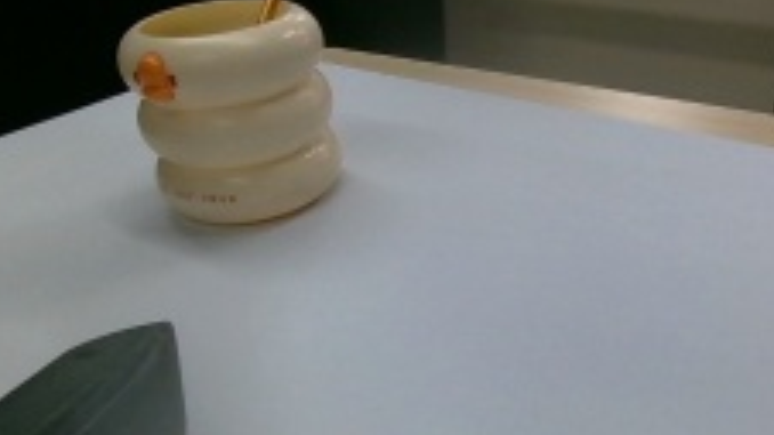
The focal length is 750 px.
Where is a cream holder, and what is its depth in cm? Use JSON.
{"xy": [224, 73], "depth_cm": 34.7}
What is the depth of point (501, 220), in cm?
38.2
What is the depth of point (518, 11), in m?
1.718
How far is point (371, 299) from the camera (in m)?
0.331
